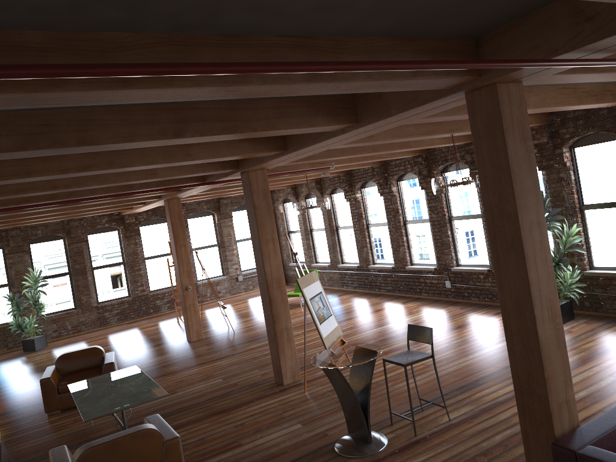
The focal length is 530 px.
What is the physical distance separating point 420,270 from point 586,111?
5104mm

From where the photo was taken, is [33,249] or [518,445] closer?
[518,445]

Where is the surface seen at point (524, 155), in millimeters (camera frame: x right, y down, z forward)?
(1538, -362, 3789)

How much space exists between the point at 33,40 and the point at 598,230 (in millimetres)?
8470

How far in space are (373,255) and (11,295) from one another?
9.11 meters

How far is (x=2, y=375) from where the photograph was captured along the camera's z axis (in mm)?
11244

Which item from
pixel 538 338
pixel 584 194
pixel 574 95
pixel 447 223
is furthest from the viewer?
pixel 447 223

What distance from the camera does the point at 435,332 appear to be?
29.5ft

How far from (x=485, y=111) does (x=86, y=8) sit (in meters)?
2.73

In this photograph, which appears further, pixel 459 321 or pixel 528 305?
pixel 459 321

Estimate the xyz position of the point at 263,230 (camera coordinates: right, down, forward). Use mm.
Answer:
(-628, 337, 7572)

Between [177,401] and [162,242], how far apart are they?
29.9 feet

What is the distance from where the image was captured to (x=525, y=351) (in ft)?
12.5

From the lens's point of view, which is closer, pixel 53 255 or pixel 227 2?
pixel 227 2

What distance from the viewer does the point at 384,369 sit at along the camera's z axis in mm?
5663

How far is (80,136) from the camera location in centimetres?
373

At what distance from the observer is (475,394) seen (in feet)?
20.1

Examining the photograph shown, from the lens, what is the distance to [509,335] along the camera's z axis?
3916 millimetres

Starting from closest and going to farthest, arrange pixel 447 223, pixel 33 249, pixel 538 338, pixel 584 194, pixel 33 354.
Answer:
pixel 538 338 → pixel 584 194 → pixel 447 223 → pixel 33 354 → pixel 33 249

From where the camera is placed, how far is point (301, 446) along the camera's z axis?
553 centimetres

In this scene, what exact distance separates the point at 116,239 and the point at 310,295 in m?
10.4

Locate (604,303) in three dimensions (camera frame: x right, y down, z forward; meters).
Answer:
(4.63, 1.51, 8.30)

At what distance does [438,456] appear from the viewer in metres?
4.87
